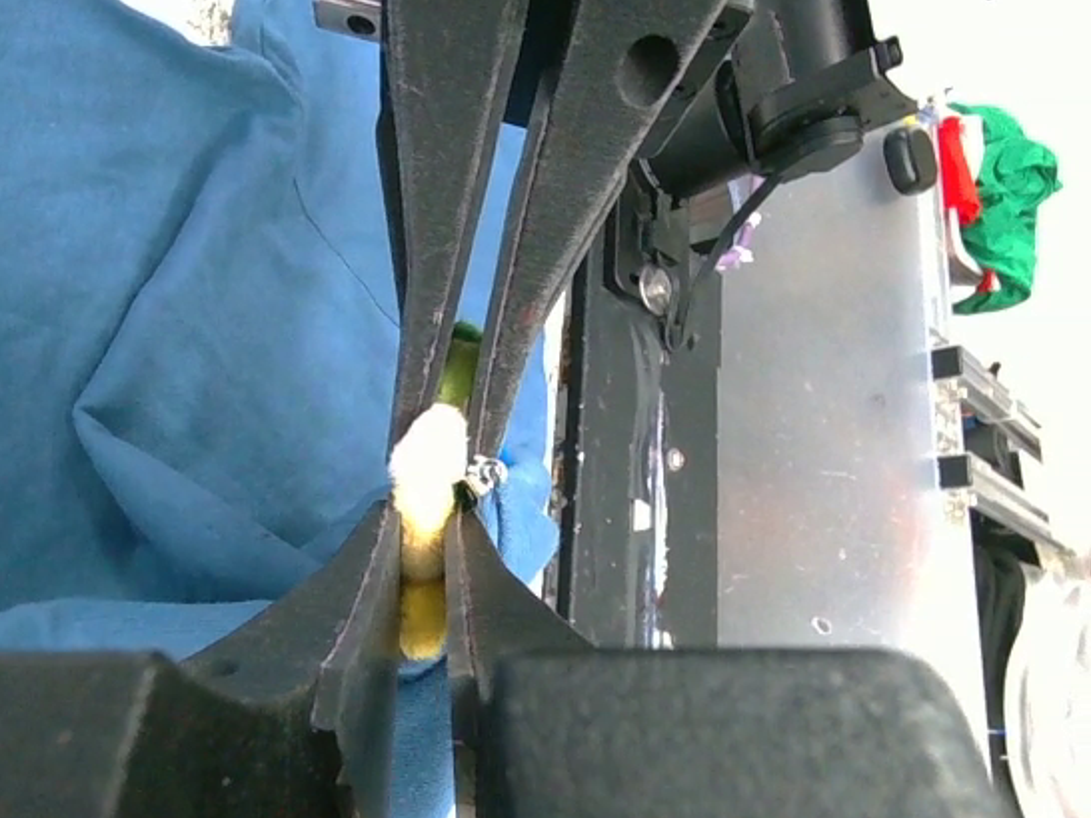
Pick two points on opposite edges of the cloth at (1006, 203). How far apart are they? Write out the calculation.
True size ≈ 24.9 cm
Edges: (1006, 112), (1008, 306)
Size in the image = √((1008 − 1006)² + (306 − 112)²) = 194 px
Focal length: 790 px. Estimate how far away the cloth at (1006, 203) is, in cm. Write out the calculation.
Distance = focal length × true size ÷ size in the image = 790 × 24.9 ÷ 194 = 101.4 cm
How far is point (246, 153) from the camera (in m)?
0.275
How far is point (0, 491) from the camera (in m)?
0.219
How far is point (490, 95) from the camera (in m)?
0.110
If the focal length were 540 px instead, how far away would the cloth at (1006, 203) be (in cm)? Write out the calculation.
Distance = focal length × true size ÷ size in the image = 540 × 24.9 ÷ 194 = 69.3 cm
